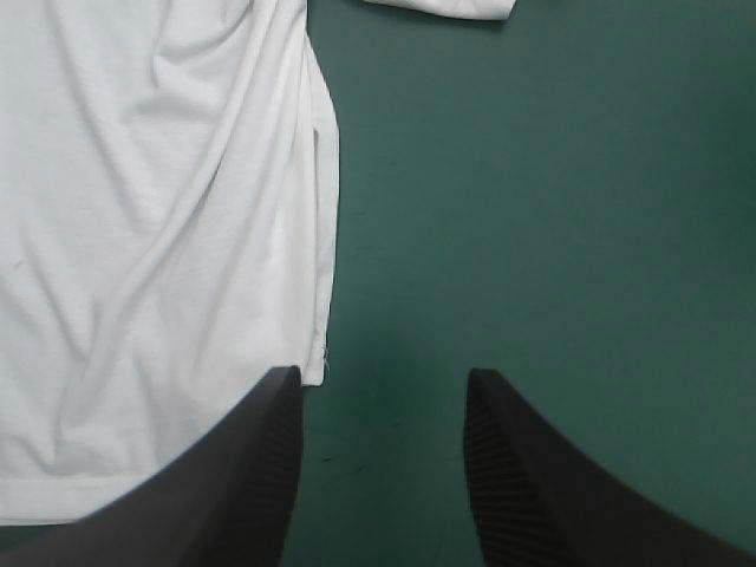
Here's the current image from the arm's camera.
For the next grasp on the T-shirt at x=143, y=213, shift left or shift right?
left

From the tips of the fingers, how far forward along the approach axis is the T-shirt at x=143, y=213?
23cm

